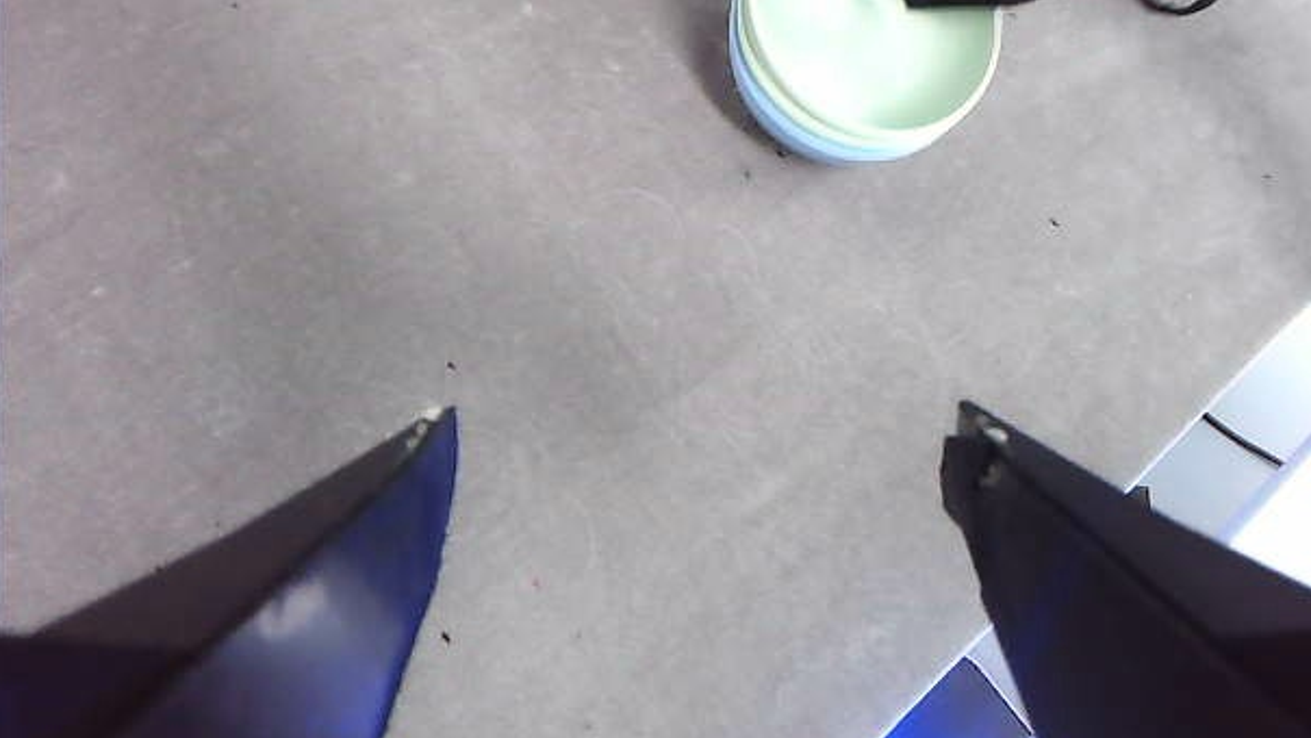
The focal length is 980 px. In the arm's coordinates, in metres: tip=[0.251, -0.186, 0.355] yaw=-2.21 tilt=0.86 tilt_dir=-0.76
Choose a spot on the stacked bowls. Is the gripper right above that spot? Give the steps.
Stacked bowls: at (871, 22)
Where the gripper would land: (592, 674)
Offset right in the image ≈ 0.133 m
Offset up in the image ≈ 0.327 m
Image right, in the arm's axes = (cos(yaw), sin(yaw)) = (cos(-2.21), sin(-2.21)) = (-0.597, -0.803)
Image up, in the arm's axes = (-sin(yaw), cos(yaw)) = (0.803, -0.597)
Move = offset right * image right + offset up * image up = 0.133 * (-0.597, -0.803) + 0.327 * (0.803, -0.597) = (0.183, -0.302) m
Goal = tip + move = (0.251, -0.186) + (0.183, -0.302) = (0.434, -0.488) m
Length of the move = sqrt(0.183^2 + (-0.302)^2) = 0.353 m
Lined up (within 0.02 m)? 0.353 >= 0.02, so no
